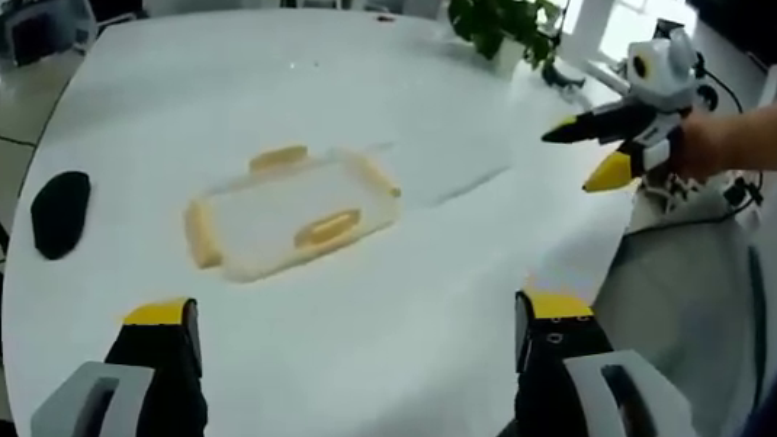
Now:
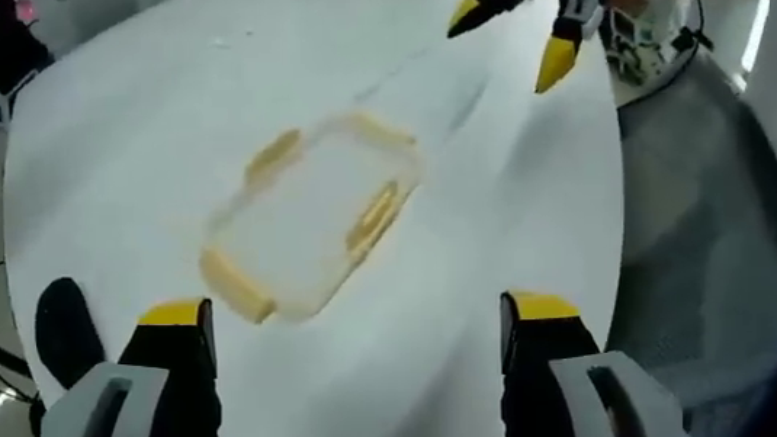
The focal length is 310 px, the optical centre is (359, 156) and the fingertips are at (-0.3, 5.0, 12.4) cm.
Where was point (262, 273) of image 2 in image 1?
[225, 237]
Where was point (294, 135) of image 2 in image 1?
[301, 151]
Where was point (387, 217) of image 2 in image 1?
[343, 237]
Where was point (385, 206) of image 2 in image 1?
[340, 227]
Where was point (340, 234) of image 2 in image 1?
[292, 231]
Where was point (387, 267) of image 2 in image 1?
[326, 275]
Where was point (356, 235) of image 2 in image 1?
[304, 238]
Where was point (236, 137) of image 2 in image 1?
[260, 138]
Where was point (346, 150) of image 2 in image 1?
[338, 178]
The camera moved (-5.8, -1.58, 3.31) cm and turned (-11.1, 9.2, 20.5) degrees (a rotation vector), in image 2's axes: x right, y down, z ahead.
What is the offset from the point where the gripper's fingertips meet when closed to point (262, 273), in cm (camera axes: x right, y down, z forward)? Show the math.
Match in image 1: (225, 237)
Lens distortion: small
Corrected for the turn = (225, 237) rotated by (11.1, -9.2, -20.5) degrees = (199, 232)
Parallax in x = 199 - 262 = -63 px
Pixels from centre = 199 - 359 = -160 px
Depth = (focal length * move right - pixels from centre * move ahead) / parallax = (310 * (-5.8) - (-160) * 3.31) / (-63) = (-1798 - (-529.6)) / (-63) = -1268.4 / (-63) = 20.1 cm
Right of the camera ~ -7.0 cm
Down from the camera ~ 8.4 cm
From the fingertips = (right, down, depth) - fingertips = (-7.0, 8.4, 20.1) - (-0.3, 5.0, 12.4) = (-6.7, 3.4, 7.7) cm
Between the fingers? no
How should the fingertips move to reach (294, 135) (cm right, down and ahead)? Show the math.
Match in image 1: (301, 151)
Lens distortion: small
Corrected for the turn = (301, 151) rotated by (11.1, -9.2, -20.5) degrees = (238, 121)
Parallax in x = 238 - 294 = -56 px
Pixels from centre = 238 - 359 = -121 px
Depth = (focal length * move right - pixels from centre * move ahead) / parallax = (310 * (-5.8) - (-121) * 3.31) / (-56) = (-1798 - (-400.51)) / (-56) = -1397.49 / (-56) = 25.0 cm
Right of the camera ~ -5.4 cm
Down from the camera ~ -1.7 cm
From the fingertips = (right, down, depth) - fingertips = (-5.4, -1.7, 25.0) - (-0.3, 5.0, 12.4) = (-5.1, -6.7, 12.6) cm
Between the fingers? no
